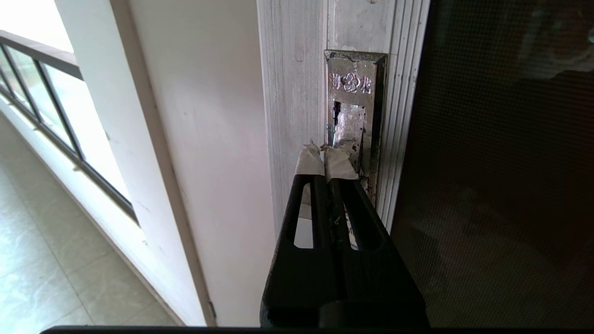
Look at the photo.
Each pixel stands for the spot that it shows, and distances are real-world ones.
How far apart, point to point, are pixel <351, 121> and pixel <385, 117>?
1.5cm
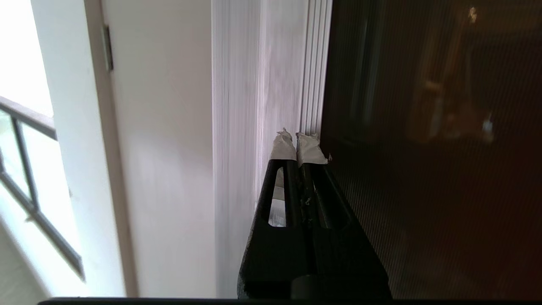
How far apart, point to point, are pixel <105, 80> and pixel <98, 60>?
5.8cm
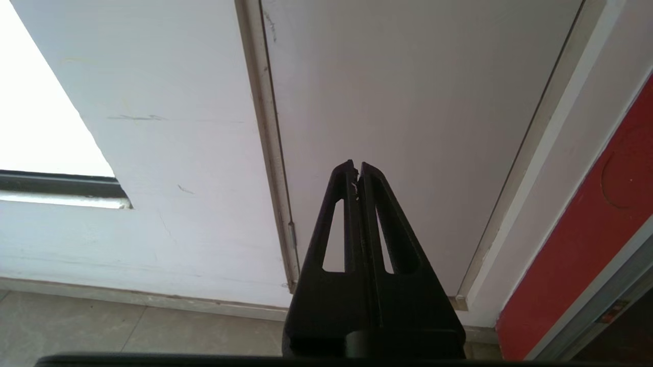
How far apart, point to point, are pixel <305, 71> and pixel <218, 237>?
60.7cm
